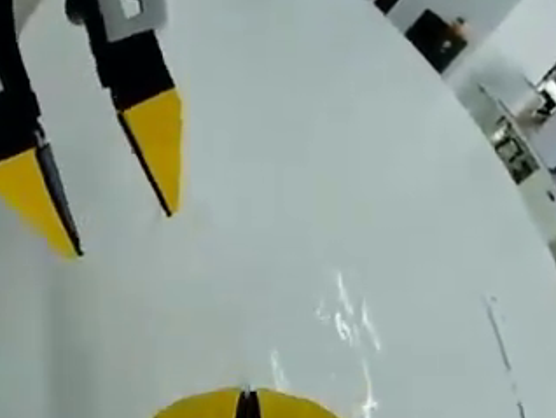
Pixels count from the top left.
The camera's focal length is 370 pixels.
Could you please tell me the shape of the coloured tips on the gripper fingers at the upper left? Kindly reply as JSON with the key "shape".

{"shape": "tapered, coming to a point"}

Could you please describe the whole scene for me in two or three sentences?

A pale, glossy surface fills most of the view, with bright reflections towards the bottom. Two black gripper fingers with yellow tips reach in from the upper left, and part of another yellow object shows at the bottom edge. Some blurry equipment and dark objects are visible in the background at the upper right.

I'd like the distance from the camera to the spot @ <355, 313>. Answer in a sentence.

From where the picture was taken, the spot @ <355, 313> is about 29.4 cm away.

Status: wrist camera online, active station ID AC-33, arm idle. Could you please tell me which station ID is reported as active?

The active station ID is AC-33.

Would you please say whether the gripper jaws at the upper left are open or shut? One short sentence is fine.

The gripper jaws are open, with a gap between them.

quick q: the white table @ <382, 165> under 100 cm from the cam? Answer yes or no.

yes

